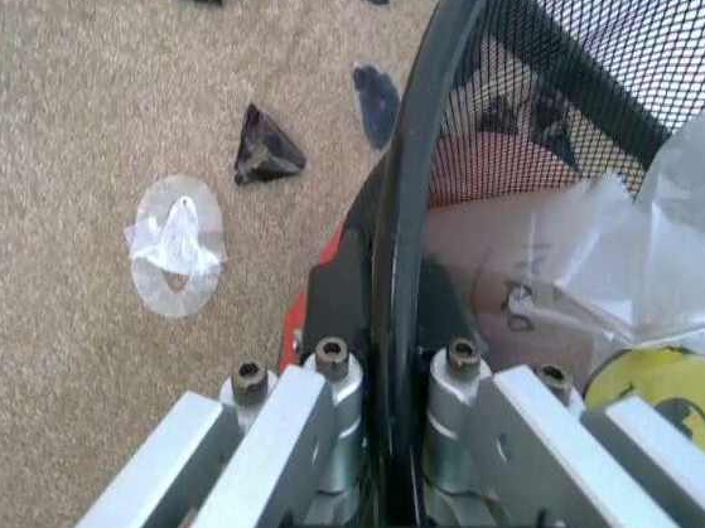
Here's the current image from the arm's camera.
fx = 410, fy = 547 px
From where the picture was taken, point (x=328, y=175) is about 0.381m away.
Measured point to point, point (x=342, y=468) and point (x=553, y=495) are 0.043m apart.
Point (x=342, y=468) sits 0.091m from the camera.
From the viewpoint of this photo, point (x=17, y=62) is 0.289m away.
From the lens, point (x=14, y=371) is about 0.274m away.
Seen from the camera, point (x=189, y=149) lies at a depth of 0.333m.
